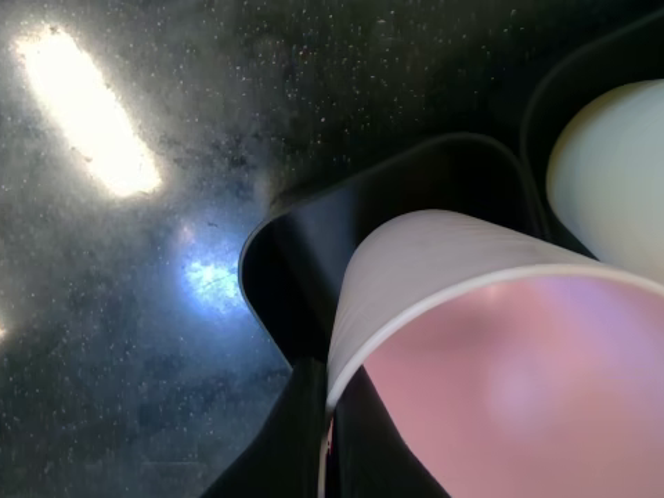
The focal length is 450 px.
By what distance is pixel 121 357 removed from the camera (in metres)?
0.183

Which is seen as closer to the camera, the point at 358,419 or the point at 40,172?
the point at 358,419

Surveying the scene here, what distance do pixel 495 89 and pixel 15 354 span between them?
0.707ft

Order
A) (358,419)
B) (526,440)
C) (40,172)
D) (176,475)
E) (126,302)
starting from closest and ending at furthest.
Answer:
1. (358,419)
2. (526,440)
3. (40,172)
4. (126,302)
5. (176,475)

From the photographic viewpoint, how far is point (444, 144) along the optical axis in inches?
6.40

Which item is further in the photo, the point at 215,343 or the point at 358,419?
the point at 215,343

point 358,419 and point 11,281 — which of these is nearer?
point 358,419

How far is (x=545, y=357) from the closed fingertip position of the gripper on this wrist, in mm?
79

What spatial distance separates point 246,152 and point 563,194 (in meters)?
0.112

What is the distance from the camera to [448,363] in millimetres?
148

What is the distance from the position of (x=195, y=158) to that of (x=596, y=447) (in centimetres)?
14.9

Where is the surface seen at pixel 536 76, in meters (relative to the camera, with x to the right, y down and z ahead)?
(0.071, -0.060, 0.160)

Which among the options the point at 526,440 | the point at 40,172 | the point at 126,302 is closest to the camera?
the point at 526,440

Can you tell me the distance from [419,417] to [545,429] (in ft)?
0.112

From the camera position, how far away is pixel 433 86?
0.530ft

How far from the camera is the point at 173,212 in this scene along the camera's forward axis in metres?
0.164

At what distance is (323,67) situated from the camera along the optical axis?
15.4cm

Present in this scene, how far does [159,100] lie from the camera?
0.150 metres

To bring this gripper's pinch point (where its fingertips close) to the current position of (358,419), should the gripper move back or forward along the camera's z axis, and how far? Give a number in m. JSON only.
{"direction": "back", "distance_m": 0.026}

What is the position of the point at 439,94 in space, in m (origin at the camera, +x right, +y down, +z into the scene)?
(0.038, -0.055, 0.163)

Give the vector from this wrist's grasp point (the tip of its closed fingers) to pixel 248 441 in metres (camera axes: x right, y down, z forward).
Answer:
(-0.034, 0.055, 0.112)

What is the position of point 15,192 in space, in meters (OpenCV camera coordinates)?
(-0.114, -0.020, 0.154)

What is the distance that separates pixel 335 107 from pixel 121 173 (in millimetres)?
80

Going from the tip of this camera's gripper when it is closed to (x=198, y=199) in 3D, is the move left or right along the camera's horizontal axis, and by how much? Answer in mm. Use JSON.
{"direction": "left", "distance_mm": 44}

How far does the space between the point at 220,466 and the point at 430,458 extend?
0.124 meters

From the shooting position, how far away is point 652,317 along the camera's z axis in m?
0.106

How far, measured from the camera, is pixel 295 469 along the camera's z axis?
62 millimetres
